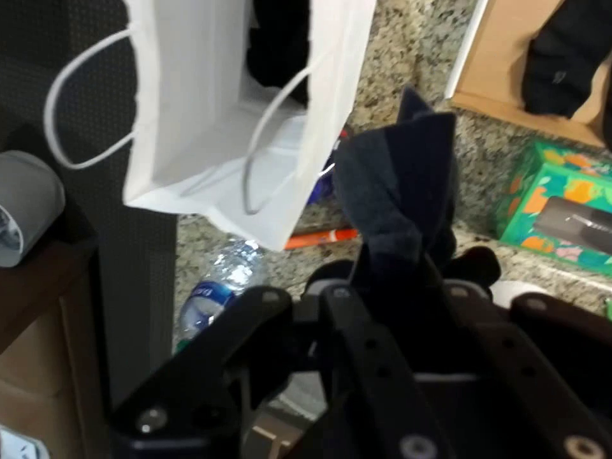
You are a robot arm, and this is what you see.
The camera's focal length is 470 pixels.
Prompt: Please tell me the depth of the point at [422, 90] as seen from the camera.
[A] 62 cm
[B] 8 cm
[C] 31 cm
[D] 16 cm
Response: [A] 62 cm

Prompt: How much extra depth does the point at [122, 320] have over the point at [557, 71]?
[A] 81 cm
[B] 389 cm
[C] 177 cm
Response: [C] 177 cm

Prompt: The point at [64, 166] and the point at [34, 436]: which of them is farther from the lens?
[A] the point at [34, 436]
[B] the point at [64, 166]
Response: [A] the point at [34, 436]

Prompt: What's the camera depth reading for the point at [81, 372]?
[A] 223 cm
[B] 2303 cm
[C] 486 cm
[D] 1058 cm
Response: [A] 223 cm

Prompt: Distance, the point at [122, 320] to the point at [123, 394]?
[A] 64 cm
[B] 30 cm
Response: [A] 64 cm

Prompt: Judge whether the point at [123, 394] lies more than 200 cm away from the camera.
[A] No
[B] Yes
Response: [B] Yes

